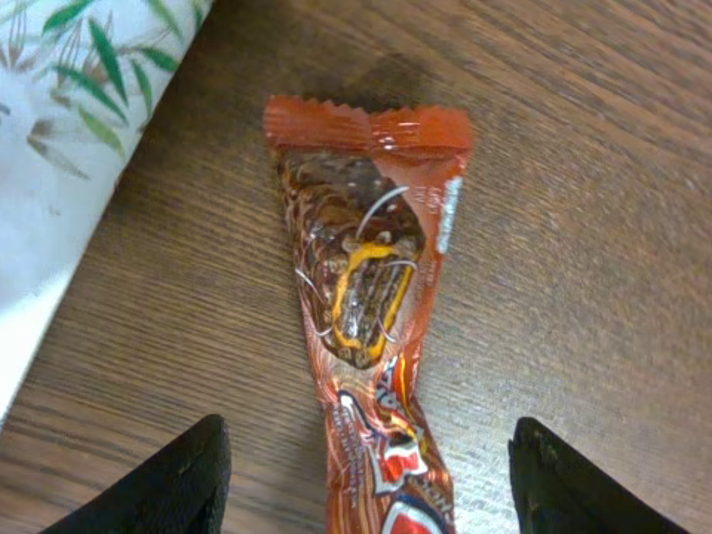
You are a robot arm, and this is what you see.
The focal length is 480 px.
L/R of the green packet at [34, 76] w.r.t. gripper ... left
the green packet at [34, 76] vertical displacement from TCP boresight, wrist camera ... 66mm up
